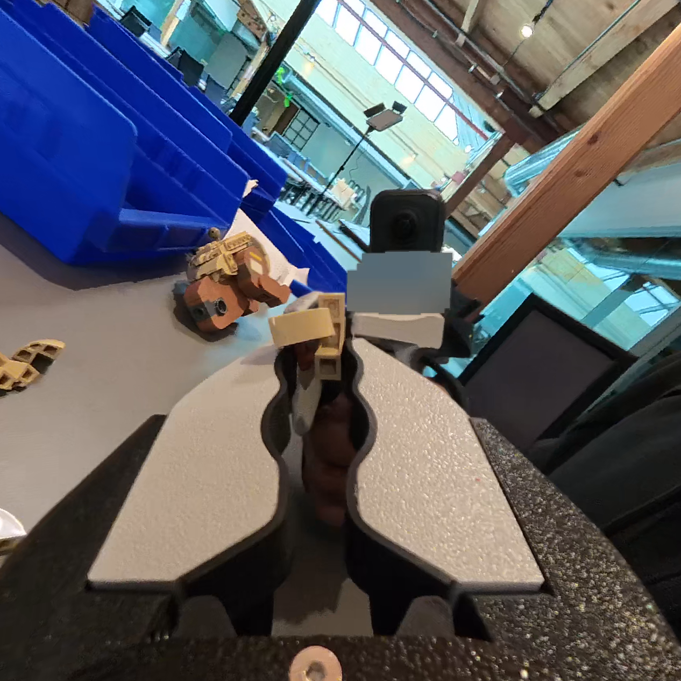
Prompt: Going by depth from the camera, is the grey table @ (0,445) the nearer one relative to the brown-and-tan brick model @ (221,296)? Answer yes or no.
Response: Yes

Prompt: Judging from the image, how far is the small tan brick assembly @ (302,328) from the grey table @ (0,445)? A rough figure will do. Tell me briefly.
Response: Somewhere around 13 cm.

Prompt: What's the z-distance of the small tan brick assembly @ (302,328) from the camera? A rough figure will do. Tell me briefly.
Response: 12 cm or so.

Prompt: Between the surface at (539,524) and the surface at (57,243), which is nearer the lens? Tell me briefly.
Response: Going with the surface at (539,524).

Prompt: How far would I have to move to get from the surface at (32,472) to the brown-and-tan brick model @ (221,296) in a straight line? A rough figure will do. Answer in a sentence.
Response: My estimate is 22 cm.

